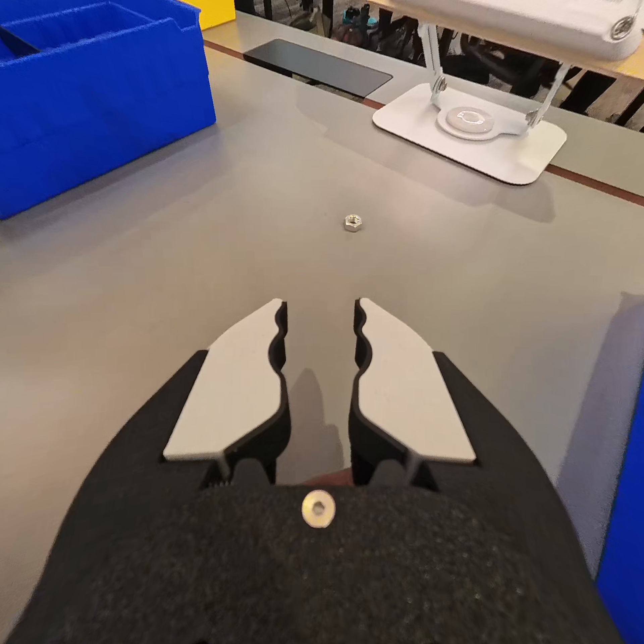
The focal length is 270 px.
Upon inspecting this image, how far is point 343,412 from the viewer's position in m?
0.187

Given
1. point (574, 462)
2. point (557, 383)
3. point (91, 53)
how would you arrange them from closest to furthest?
point (574, 462) < point (557, 383) < point (91, 53)

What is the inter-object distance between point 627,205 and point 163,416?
0.470 meters

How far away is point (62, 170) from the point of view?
0.275m

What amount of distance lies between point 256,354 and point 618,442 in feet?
0.813

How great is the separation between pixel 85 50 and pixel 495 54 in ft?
5.835

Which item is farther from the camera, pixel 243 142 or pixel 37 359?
pixel 243 142

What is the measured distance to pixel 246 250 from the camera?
0.258m

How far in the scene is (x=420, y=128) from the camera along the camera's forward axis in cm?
36.3

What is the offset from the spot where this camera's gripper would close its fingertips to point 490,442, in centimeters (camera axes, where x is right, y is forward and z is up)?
(4.1, -7.9, -3.8)

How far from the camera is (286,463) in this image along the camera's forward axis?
0.561ft

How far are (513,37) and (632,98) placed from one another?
3.088 meters

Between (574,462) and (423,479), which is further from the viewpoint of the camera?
(574,462)

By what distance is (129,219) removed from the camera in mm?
274

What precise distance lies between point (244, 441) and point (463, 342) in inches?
7.85

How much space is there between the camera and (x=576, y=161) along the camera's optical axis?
0.339m

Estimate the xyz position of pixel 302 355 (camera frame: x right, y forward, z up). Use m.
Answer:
(-0.015, 0.207, -0.026)

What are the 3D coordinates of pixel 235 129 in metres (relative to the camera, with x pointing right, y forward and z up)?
(-0.115, 0.359, 0.256)

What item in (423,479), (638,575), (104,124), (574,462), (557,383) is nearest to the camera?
(423,479)

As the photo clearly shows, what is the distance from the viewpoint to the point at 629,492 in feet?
0.515

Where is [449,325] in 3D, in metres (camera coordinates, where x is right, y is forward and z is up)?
(0.105, 0.222, -0.003)

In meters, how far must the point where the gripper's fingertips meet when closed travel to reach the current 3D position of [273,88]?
0.454

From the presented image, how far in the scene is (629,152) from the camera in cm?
35.0

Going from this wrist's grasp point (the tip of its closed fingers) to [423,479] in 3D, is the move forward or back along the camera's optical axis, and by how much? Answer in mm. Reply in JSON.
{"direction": "back", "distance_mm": 81}

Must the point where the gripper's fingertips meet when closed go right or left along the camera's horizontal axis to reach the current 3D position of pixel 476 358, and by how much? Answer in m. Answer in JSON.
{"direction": "right", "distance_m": 0.119}

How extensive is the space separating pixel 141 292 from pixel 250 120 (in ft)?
0.956

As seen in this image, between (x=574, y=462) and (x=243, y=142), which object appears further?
(x=243, y=142)
